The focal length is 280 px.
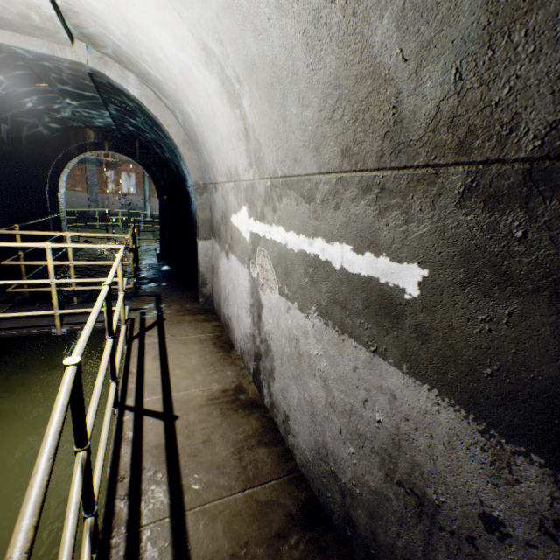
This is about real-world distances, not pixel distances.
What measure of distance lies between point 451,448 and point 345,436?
0.73 metres

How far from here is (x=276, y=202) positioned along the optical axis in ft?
7.61

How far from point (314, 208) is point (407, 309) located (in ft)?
2.85

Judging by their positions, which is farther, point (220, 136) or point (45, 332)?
point (45, 332)

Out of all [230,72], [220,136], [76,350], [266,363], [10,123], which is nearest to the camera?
[76,350]

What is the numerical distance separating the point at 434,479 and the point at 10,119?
11.7 meters

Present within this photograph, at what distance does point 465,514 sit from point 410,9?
1850 millimetres

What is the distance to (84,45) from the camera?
12.2 ft

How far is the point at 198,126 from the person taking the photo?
369 centimetres

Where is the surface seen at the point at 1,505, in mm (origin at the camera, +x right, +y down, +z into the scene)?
(-2689, 2174, 2701)

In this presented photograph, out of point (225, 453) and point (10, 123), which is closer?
point (225, 453)

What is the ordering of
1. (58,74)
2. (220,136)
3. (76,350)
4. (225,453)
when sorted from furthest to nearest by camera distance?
(58,74)
(220,136)
(225,453)
(76,350)

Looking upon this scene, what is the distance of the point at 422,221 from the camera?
3.73ft

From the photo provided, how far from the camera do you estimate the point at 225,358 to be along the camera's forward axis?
3.73 m

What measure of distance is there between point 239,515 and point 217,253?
3629 millimetres

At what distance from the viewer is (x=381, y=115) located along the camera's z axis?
3.81 feet

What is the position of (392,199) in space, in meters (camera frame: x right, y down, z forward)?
(0.50, -0.36, 1.24)

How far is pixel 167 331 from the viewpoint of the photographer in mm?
4301

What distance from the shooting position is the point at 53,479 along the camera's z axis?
9.79ft

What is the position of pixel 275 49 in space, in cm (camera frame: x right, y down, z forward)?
(-3, -126, 153)

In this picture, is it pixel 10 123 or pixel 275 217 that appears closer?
pixel 275 217

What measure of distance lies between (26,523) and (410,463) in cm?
143

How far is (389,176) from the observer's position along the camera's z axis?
4.00 feet
